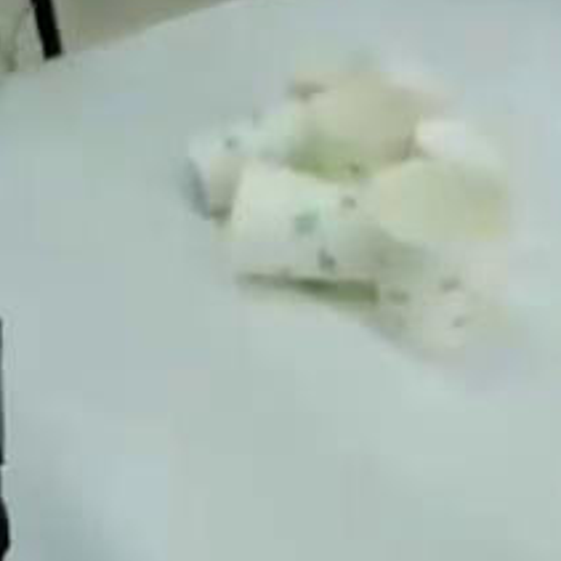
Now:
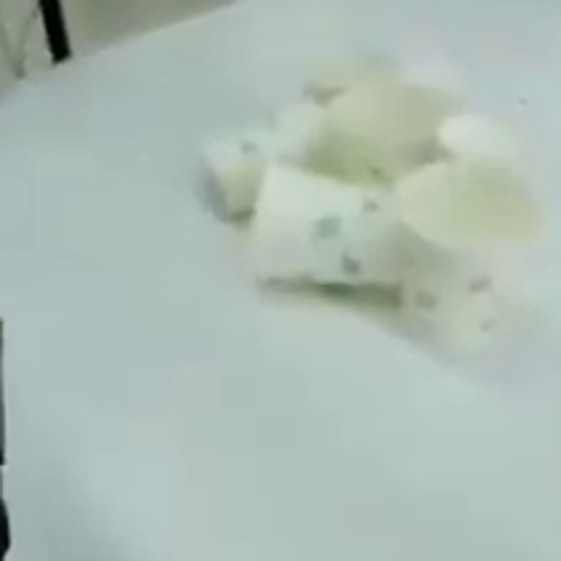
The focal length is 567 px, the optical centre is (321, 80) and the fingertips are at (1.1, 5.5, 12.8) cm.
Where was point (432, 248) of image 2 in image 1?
[403, 246]
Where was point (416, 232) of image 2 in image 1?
[386, 230]
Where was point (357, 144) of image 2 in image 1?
[337, 143]
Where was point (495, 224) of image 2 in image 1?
[473, 223]
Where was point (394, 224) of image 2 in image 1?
[368, 221]
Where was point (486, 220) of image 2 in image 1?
[464, 218]
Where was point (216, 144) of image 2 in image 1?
[201, 142]
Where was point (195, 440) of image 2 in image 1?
[174, 433]
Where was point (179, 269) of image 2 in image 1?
[162, 265]
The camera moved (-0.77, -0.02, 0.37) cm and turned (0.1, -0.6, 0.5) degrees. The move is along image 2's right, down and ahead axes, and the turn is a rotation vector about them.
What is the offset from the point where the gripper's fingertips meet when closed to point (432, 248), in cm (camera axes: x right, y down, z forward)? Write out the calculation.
In image 1: (403, 246)
Lens distortion: too large to triangulate
Depth ≈ 23.9 cm
Right of the camera ≈ 4.9 cm
Down from the camera ≈ 7.4 cm
Offset = (right, down, depth) - fingertips = (4.9, 7.4, 23.9) - (1.1, 5.5, 12.8) = (3.8, 1.9, 11.1) cm
If I closed now, would that point be between the fingertips? no
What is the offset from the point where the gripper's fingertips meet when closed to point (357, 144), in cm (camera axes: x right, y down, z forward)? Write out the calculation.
In image 1: (337, 143)
Lens distortion: small
Corrected for the turn = (337, 143) rotated by (-0.1, 0.6, -0.5) degrees = (344, 144)
Disparity in x = 344 - 357 = -13 px
Pixels from centre = 344 - 321 = 23 px
Depth = (focal length * move right - pixels from centre * move ahead) / disparity = (567 * (-0.77) - 23 * 0.37) / (-13) = (-436.59 - 8.51) / (-13) = -445.1 / (-13) = 34.2 cm
Right of the camera = (x - centre x) * depth / focal length = (357 - 321) * 34.2 / 567 = 2.2 cm
Down from the camera = (y - centre y) * depth / focal length = (144 - 80) * 34.2 / 567 = 3.9 cm
Offset = (right, down, depth) - fingertips = (2.2, 3.9, 34.2) - (1.1, 5.5, 12.8) = (1.1, -1.6, 21.4) cm
If I closed now, would that point be between the fingertips? no
